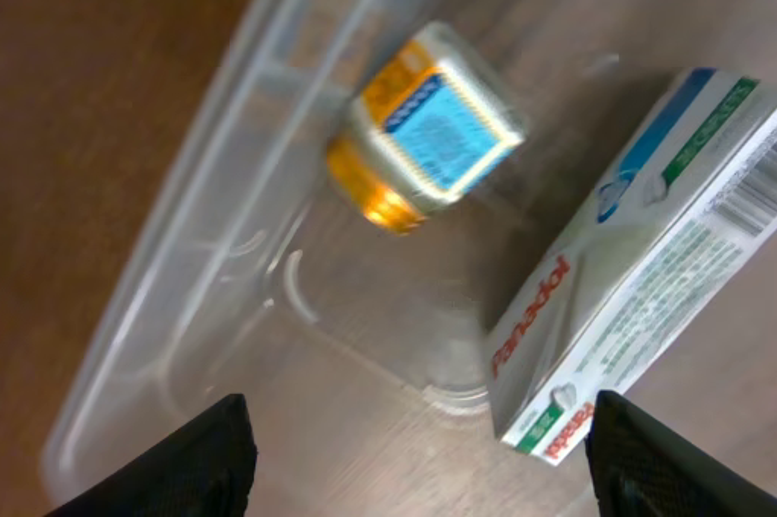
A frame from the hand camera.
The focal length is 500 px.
Q: Tell me the sideways offset of the small gold-lidded jar relative to the end effector. (Unit: millimeters) No need to be exact. Format: JSON Count left as positive.
A: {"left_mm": -3}
Q: Along the approach axis only, how far from the fingertips to the small gold-lidded jar? (Unit: millimeters) No need to be exact. Format: JSON
A: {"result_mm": 61}
Q: How much higher or lower than the tool line is the small gold-lidded jar, as seen by the wrist camera? (Unit: millimeters) No need to be exact. Format: JSON Count up as positive.
A: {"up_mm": 42}
